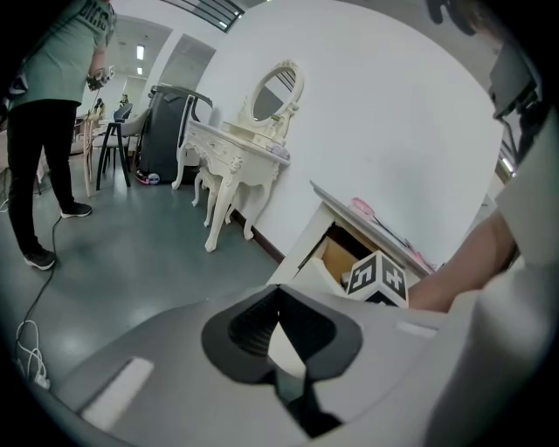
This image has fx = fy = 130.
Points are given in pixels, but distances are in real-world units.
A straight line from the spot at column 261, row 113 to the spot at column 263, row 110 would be 2.9 cm long.
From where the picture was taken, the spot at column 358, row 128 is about 65.0 cm away.
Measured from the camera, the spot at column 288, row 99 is 79.2 cm away.
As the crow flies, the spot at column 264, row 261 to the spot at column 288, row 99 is 132.3 cm.
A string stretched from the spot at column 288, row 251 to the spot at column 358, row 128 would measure 101.9 cm.
